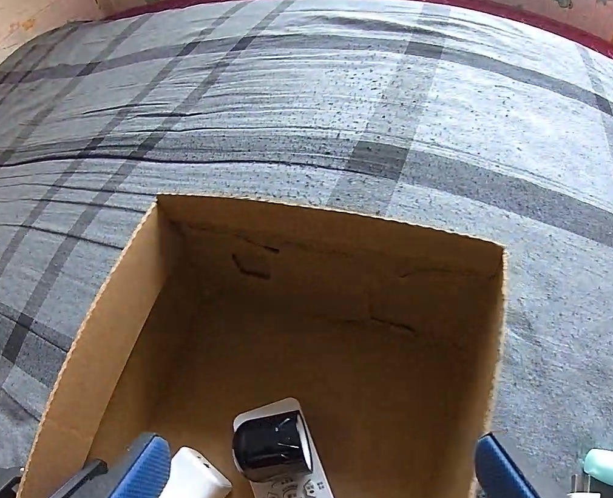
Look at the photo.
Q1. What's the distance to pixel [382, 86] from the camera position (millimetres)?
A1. 477 mm

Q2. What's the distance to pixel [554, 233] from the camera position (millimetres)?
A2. 313 mm

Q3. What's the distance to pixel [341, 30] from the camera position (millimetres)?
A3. 595 mm

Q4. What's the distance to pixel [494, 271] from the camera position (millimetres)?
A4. 184 mm

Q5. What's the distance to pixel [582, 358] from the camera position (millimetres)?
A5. 237 mm

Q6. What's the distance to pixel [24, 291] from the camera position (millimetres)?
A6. 353 mm

